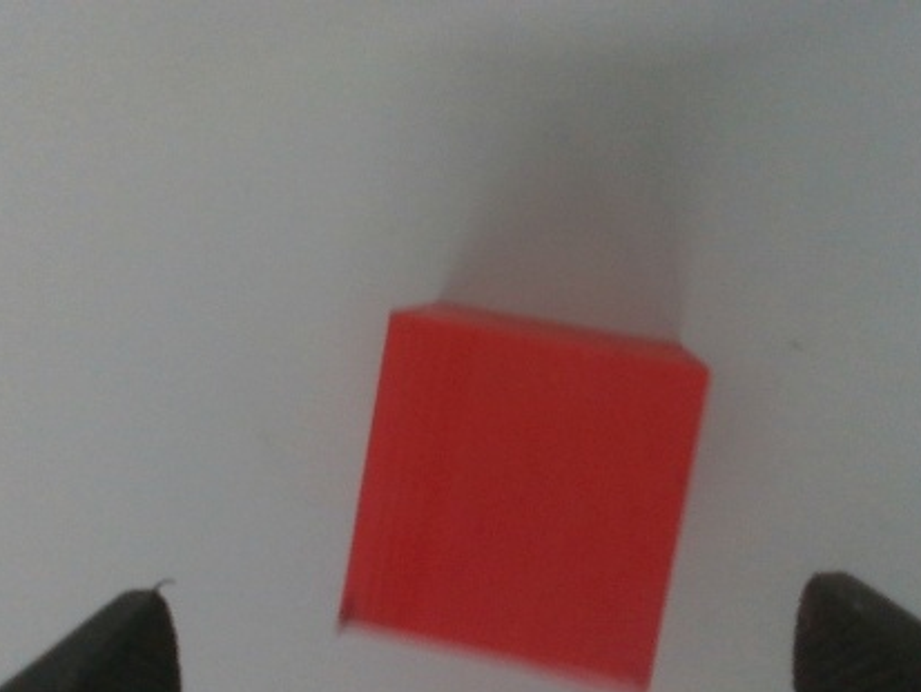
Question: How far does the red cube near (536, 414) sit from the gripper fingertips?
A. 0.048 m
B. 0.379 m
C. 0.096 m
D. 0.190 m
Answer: A

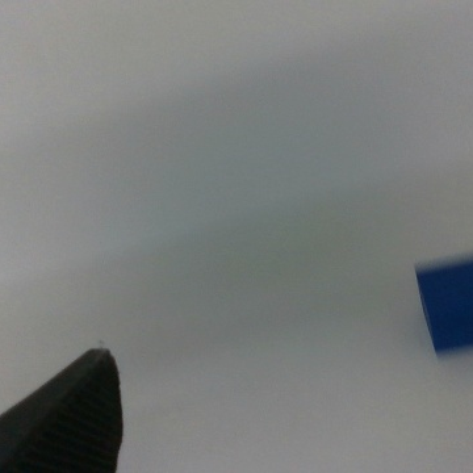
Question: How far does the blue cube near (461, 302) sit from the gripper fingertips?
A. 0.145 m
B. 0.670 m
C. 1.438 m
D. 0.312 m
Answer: D

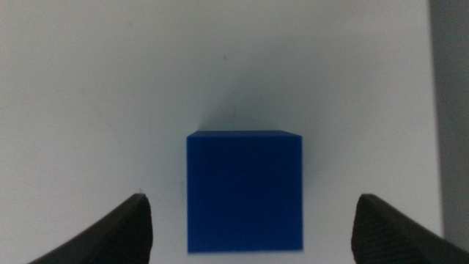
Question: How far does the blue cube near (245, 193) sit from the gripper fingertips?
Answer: 0.017 m.

